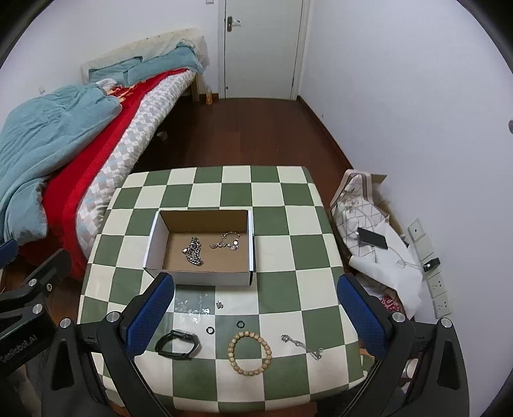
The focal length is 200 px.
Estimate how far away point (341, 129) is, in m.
1.275
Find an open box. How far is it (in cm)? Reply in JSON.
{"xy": [150, 247], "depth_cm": 30.5}
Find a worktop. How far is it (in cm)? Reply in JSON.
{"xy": [288, 199], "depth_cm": 48.2}
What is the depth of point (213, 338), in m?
0.284
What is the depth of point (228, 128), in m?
1.552
